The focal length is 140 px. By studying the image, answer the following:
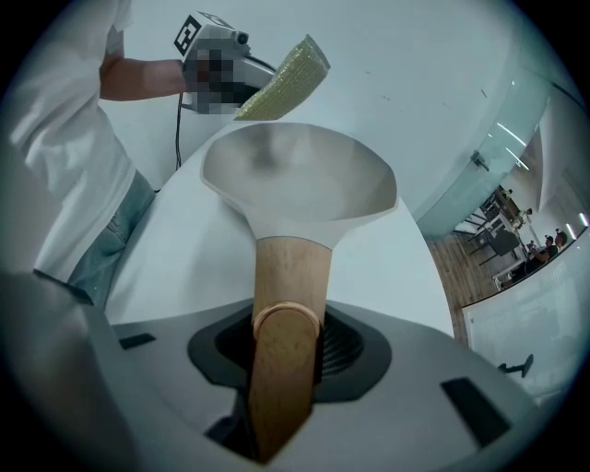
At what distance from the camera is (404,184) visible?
0.815 m

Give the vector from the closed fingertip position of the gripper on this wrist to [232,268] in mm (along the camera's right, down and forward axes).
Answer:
(-71, -7, 59)

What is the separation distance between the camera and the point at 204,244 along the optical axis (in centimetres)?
18.1

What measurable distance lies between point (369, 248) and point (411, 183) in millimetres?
1013

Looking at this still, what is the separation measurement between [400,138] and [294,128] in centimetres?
70.6

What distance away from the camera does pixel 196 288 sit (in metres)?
0.146

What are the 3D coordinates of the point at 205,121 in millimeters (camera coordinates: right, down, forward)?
(-442, -554, 511)

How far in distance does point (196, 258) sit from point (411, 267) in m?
0.331

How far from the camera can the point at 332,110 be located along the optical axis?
0.506 m

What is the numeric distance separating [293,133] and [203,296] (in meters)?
0.352

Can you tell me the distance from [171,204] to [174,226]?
0.221 ft

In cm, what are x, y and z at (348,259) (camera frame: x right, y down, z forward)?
(7.8, 3.8, 19.0)

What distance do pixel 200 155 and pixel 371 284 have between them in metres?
0.518

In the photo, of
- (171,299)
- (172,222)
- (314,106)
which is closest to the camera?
(171,299)

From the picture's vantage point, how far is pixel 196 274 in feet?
0.511

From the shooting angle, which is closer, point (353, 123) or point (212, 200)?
point (212, 200)

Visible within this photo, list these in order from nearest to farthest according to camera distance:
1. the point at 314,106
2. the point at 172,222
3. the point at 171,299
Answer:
1. the point at 171,299
2. the point at 172,222
3. the point at 314,106

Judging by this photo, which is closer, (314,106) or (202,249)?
(202,249)

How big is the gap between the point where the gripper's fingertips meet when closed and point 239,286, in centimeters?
7.6

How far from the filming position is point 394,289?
0.552ft

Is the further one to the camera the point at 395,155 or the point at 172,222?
the point at 395,155

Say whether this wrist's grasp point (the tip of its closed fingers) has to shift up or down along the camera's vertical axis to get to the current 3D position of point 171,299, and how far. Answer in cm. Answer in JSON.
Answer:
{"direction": "down", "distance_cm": 3.2}

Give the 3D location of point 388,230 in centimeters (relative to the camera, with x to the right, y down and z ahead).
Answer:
(17.3, -0.5, 22.8)

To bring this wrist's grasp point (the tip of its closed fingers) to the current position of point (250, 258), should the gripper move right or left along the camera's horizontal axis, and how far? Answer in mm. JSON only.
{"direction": "left", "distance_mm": 50}

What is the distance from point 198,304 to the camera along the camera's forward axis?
13.5 cm

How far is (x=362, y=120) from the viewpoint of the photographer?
528 mm

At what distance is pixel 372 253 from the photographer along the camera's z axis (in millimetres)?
199
